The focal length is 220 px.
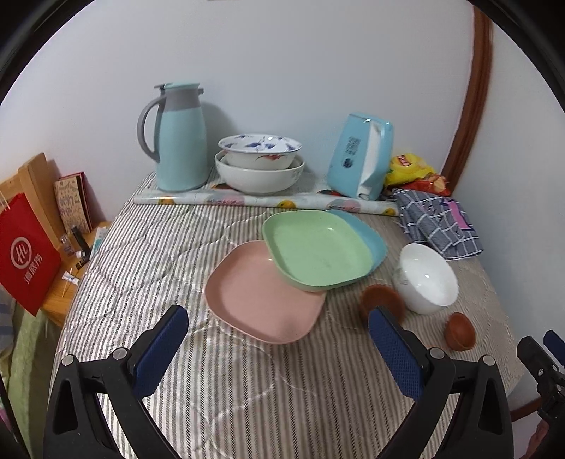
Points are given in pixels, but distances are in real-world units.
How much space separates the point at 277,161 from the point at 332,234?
17.8cm

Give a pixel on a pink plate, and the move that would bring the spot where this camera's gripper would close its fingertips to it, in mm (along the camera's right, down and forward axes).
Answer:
(263, 295), offset (-20, 31, 153)

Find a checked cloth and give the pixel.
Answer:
[438, 222]

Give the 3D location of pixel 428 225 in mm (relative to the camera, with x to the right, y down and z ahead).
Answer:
(313, -43, 377)

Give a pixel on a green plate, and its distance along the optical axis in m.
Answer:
[318, 247], 0.317 m

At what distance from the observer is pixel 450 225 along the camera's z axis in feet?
1.40

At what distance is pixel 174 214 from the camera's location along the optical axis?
38.7cm

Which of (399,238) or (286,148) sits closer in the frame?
(399,238)

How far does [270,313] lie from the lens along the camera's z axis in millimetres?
266

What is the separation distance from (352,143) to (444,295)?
14.23 inches

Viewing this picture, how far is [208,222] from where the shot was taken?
38.3cm

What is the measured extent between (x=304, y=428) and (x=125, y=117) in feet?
2.42

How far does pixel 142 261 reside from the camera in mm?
298

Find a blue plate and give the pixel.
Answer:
(371, 235)

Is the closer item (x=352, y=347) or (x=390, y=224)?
(x=352, y=347)

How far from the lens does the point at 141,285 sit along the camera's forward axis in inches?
10.58

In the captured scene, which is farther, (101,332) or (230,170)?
(230,170)

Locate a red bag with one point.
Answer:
(23, 254)

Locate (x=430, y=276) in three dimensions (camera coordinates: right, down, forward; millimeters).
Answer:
(264, 53, 307)

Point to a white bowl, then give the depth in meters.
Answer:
(427, 277), 0.310 meters

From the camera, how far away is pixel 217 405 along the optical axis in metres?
0.18

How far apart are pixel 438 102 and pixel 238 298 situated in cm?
78.4

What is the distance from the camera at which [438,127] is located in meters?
0.50
